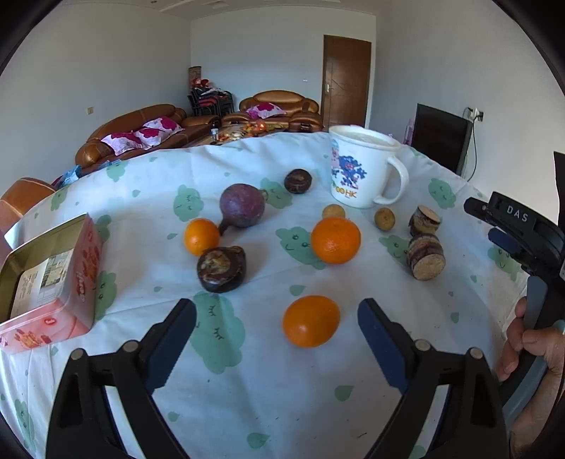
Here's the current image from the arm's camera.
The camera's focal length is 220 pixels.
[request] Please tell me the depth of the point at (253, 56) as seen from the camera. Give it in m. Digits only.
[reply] 2.932
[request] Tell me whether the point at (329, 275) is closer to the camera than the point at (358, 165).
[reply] Yes.
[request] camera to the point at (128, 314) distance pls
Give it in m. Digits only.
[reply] 0.149
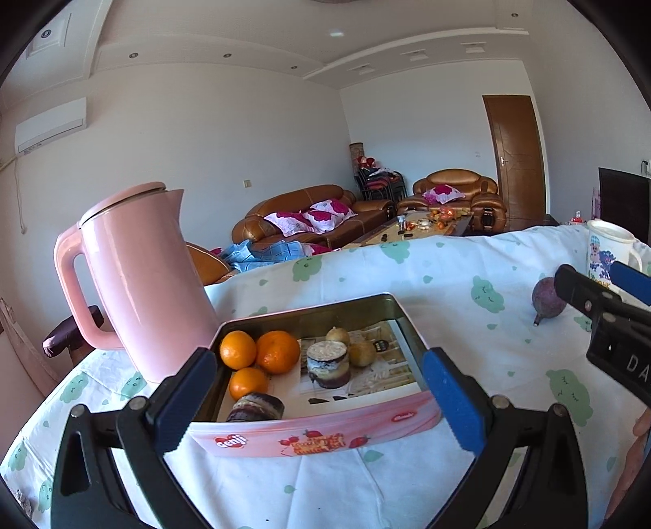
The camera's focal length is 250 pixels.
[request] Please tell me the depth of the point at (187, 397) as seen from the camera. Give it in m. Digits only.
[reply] 0.075
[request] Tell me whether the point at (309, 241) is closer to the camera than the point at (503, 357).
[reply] No.
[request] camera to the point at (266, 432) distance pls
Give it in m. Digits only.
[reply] 0.141
